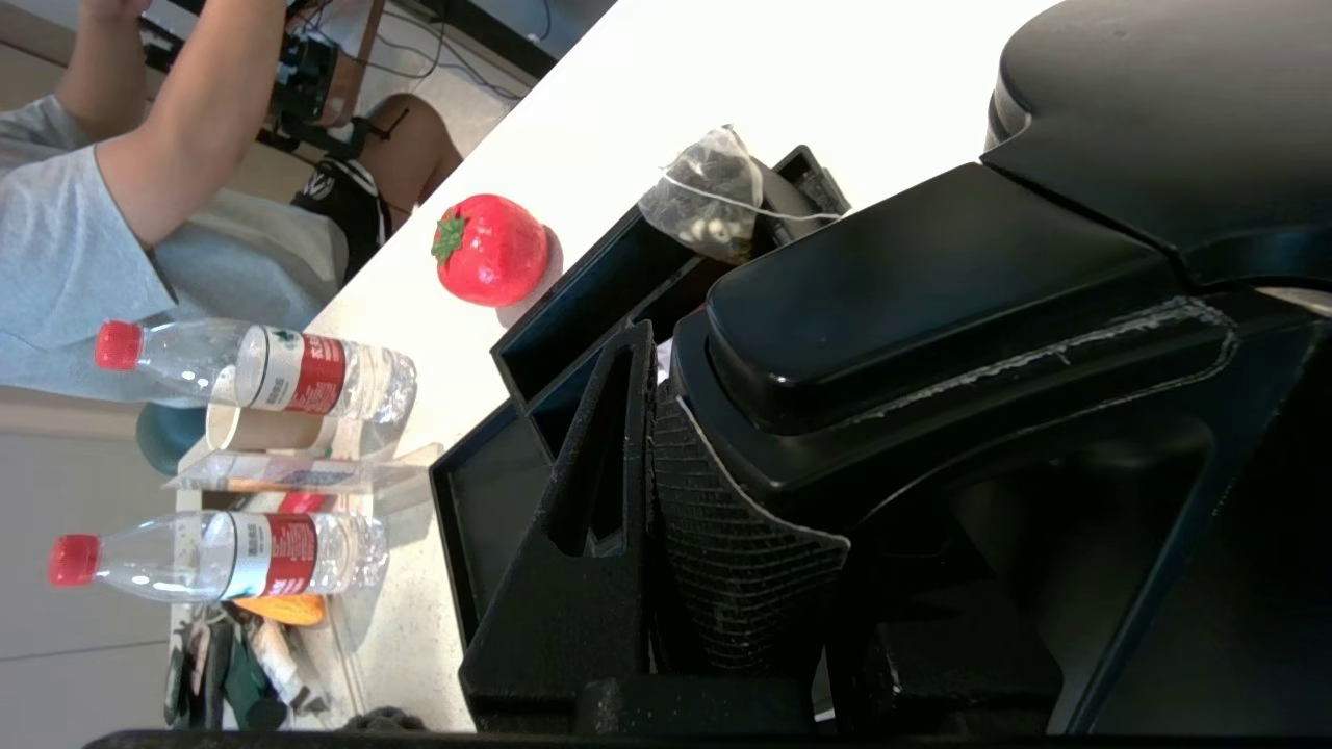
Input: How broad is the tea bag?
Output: 1.7 in
